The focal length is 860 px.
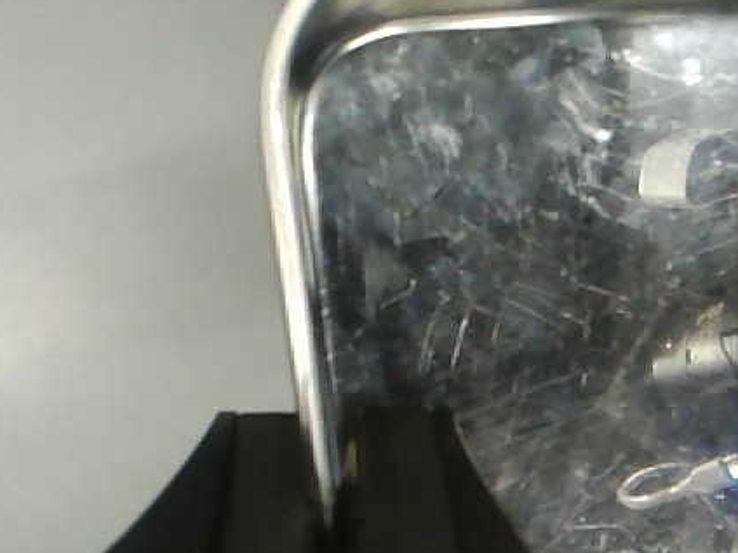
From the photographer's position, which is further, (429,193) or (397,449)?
(429,193)

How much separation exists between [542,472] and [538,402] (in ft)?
0.041

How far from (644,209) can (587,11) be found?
38mm

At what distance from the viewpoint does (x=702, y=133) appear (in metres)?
0.164

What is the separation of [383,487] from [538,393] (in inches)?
2.62

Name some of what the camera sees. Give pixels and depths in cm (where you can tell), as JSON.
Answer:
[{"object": "grey floor", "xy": [9, 185]}, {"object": "tray", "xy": [564, 273], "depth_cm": 15.8}]

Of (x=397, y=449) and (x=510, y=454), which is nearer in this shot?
(x=397, y=449)

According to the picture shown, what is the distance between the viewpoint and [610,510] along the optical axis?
0.164 meters

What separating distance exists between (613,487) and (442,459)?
0.232ft

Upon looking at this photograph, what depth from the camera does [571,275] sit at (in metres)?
0.158

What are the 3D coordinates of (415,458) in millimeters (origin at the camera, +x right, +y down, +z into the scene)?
(5, 21, 103)

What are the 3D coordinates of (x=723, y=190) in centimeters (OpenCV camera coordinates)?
(6.7, -1.6, 16.7)

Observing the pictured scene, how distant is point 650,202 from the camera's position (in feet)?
0.531

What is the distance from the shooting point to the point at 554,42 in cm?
15.2

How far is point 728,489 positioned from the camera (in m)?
0.171

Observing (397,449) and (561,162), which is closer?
(397,449)

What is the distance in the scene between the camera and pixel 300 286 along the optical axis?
0.401ft

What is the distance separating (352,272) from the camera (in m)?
0.143
